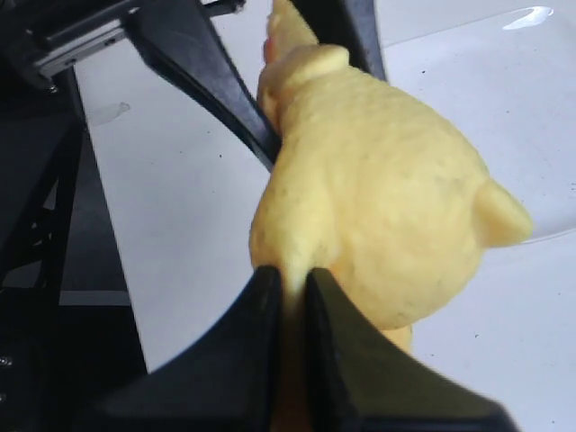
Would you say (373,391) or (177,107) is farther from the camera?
(177,107)

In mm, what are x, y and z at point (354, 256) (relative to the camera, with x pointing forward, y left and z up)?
(126, -19, -17)

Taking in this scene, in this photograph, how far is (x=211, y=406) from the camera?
5.4cm

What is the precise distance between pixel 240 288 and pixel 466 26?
35.5 centimetres

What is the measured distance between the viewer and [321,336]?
8.3 centimetres

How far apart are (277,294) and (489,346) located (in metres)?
0.320

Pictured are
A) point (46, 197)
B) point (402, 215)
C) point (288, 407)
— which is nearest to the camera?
point (288, 407)

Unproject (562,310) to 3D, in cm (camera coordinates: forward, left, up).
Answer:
(36.9, -22.7, -9.4)

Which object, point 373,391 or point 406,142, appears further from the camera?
point 406,142

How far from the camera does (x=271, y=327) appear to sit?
85mm

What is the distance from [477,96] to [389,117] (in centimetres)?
34.7

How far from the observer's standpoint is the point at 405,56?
458 millimetres

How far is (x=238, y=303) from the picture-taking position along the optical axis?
9.5 centimetres

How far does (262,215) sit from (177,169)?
322 mm

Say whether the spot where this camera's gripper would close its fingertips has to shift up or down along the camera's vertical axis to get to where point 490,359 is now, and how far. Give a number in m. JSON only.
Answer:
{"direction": "down", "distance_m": 0.094}

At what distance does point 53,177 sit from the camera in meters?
0.446

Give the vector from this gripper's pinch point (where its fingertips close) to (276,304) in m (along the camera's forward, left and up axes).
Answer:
(-0.023, 0.004, 0.010)

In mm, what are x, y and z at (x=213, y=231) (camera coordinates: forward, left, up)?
(400, 66, -31)

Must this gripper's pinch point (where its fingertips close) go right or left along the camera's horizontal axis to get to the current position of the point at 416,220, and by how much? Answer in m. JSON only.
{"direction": "right", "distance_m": 0.035}

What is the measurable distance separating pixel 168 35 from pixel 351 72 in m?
0.060

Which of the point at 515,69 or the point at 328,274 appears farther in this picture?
the point at 515,69

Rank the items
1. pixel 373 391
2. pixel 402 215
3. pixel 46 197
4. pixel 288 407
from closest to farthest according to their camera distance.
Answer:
pixel 373 391, pixel 288 407, pixel 402 215, pixel 46 197

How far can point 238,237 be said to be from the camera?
397 millimetres

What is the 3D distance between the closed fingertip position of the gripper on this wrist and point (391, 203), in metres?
0.043

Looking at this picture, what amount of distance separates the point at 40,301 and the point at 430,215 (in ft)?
1.441

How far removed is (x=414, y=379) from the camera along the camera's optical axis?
0.065m

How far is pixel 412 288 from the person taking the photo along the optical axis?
0.131m
